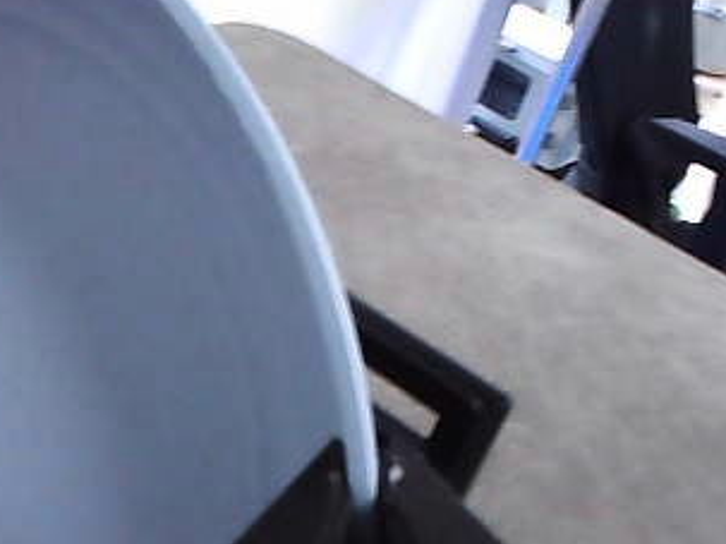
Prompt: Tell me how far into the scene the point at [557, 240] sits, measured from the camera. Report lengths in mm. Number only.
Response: 773

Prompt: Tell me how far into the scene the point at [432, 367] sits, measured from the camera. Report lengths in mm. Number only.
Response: 441

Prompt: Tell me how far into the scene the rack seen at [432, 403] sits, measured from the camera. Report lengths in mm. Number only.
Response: 441

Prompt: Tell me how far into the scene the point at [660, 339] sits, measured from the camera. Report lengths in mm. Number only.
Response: 697

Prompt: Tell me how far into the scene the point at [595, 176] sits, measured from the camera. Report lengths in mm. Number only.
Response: 1522

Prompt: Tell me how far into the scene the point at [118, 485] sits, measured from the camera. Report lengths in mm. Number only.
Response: 167

